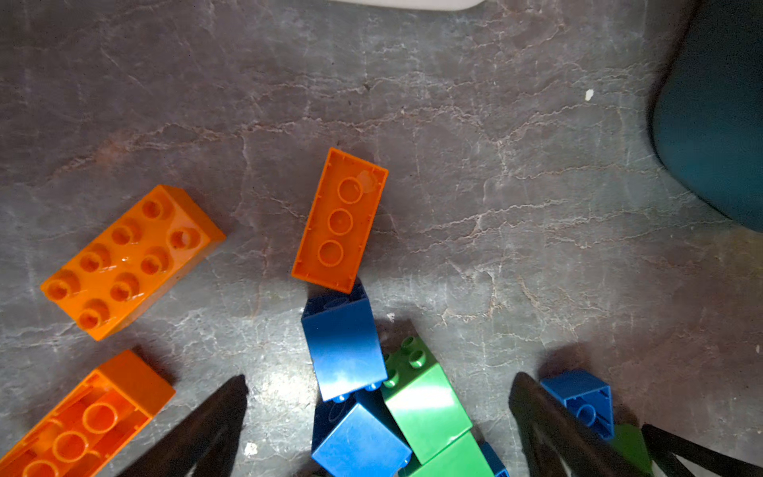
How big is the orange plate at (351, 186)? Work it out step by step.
Real size ~ 6.4 cm
Edges: (320, 285), (359, 159)
Size in the image = sqrt((359 - 320)**2 + (285 - 159)**2) = 132 px
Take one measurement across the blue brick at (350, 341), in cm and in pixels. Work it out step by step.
Real size ~ 3.2 cm
Edges: (310, 352), (377, 334)
Size in the image = sqrt((377 - 310)**2 + (352 - 334)**2) = 69 px
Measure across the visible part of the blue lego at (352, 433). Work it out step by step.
Real size ~ 4.4 cm
Edges: (313, 433), (401, 433)
Size in the image = 401 - 313 = 88 px
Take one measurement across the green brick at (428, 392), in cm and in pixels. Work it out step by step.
Real size ~ 3.1 cm
Edges: (392, 414), (449, 381)
Size in the image = sqrt((449 - 392)**2 + (414 - 381)**2) = 66 px
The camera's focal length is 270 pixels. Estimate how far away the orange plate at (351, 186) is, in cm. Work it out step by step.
Depth = focal length * real size / size in the image = 270 * 6.4 / 132 = 13.1 cm
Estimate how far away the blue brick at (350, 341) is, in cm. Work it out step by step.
Depth = focal length * real size / size in the image = 270 * 3.2 / 69 = 12.5 cm
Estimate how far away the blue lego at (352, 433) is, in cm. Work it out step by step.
Depth = focal length * real size / size in the image = 270 * 4.4 / 88 = 13.5 cm
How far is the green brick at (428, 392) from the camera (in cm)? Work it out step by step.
Depth = focal length * real size / size in the image = 270 * 3.1 / 66 = 12.7 cm
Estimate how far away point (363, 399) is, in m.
0.131
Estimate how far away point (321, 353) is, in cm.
12.3
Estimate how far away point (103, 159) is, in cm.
13.1
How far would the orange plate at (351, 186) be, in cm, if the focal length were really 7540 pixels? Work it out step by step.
Depth = focal length * real size / size in the image = 7540 * 6.4 / 132 = 365.6 cm
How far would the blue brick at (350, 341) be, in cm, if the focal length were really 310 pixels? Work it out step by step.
Depth = focal length * real size / size in the image = 310 * 3.2 / 69 = 14.4 cm
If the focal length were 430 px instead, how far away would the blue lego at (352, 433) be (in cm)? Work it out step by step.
Depth = focal length * real size / size in the image = 430 * 4.4 / 88 = 21.5 cm
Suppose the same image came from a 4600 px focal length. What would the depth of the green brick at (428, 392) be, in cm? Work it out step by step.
Depth = focal length * real size / size in the image = 4600 * 3.1 / 66 = 216.1 cm
